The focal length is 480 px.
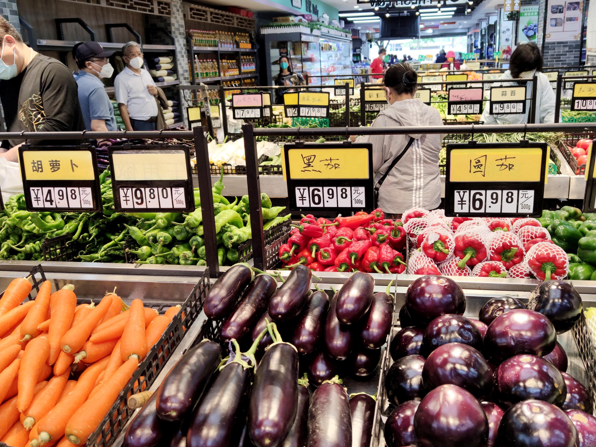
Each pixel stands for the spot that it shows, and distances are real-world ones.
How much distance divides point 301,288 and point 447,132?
734 millimetres

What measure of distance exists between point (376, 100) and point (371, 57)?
40313 mm

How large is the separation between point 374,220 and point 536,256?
35.6 inches

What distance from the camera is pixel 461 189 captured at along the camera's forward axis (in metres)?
1.53

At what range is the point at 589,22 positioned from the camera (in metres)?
8.97

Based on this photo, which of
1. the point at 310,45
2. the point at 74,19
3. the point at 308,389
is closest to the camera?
the point at 308,389

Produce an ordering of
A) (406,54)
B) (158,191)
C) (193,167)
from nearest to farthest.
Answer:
(158,191) → (193,167) → (406,54)

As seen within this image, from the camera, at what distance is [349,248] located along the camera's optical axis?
2.20 m

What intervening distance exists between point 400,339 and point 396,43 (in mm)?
49648

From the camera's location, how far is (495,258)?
195 centimetres

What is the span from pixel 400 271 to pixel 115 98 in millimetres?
6156

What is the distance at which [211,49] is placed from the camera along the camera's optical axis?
10023mm

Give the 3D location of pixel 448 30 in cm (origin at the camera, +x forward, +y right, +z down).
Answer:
(4199, 1364, -1756)

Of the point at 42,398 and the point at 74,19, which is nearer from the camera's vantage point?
the point at 42,398

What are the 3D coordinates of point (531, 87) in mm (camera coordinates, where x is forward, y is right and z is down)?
(5017, 2554, -1490)

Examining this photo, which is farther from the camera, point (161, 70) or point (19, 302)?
point (161, 70)

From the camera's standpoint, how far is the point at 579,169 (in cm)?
414

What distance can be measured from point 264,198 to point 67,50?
5.07 meters

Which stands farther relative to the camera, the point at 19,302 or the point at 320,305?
the point at 19,302

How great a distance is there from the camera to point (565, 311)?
4.31 ft

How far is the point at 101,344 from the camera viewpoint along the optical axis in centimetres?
155

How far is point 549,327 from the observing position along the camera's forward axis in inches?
45.6

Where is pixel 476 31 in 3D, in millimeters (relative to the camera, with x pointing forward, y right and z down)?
(35069, 13595, -14656)
